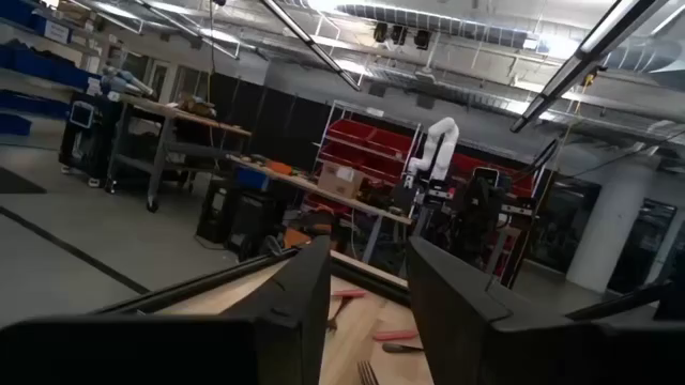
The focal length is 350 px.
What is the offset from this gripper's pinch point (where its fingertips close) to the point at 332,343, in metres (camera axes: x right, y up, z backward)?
(-0.029, -0.203, -0.408)

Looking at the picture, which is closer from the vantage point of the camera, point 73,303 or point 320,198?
point 73,303

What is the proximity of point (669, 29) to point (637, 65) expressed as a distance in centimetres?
29.2

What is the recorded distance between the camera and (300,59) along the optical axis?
5.074 metres

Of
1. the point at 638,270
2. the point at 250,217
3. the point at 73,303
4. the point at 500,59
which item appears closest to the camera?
the point at 73,303

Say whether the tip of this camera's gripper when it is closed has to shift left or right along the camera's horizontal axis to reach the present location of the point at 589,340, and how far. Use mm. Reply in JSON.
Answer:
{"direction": "right", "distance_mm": 19}

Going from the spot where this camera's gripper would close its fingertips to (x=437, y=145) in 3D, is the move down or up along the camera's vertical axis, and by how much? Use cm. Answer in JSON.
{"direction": "up", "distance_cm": 39.7}

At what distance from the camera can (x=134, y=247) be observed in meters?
2.509

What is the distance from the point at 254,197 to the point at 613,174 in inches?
183.73

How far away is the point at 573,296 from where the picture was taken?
4189 millimetres

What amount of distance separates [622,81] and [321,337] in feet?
15.370

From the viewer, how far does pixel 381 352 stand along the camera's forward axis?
537 millimetres

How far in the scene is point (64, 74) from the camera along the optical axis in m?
4.446

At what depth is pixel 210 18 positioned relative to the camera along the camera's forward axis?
15.949 ft

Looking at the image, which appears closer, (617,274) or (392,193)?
(392,193)

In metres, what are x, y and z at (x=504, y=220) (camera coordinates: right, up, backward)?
(0.265, -0.042, -0.572)

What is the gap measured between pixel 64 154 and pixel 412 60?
401.3cm

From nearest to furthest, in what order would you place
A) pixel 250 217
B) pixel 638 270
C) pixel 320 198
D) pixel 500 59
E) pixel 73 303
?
1. pixel 73 303
2. pixel 250 217
3. pixel 320 198
4. pixel 500 59
5. pixel 638 270

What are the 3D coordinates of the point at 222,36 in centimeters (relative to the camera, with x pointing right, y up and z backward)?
(-181.9, 235.8, -510.8)

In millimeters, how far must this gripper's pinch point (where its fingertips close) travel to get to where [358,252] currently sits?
3370

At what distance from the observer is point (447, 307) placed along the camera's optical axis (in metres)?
0.076

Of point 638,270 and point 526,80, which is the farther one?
point 638,270

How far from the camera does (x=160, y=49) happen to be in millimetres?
5011

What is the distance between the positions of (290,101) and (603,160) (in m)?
4.322

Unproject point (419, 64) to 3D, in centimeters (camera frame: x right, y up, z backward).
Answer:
(91.1, 160.8, -423.8)

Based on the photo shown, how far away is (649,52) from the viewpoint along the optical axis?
105.26 inches

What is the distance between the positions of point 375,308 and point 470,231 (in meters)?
0.243
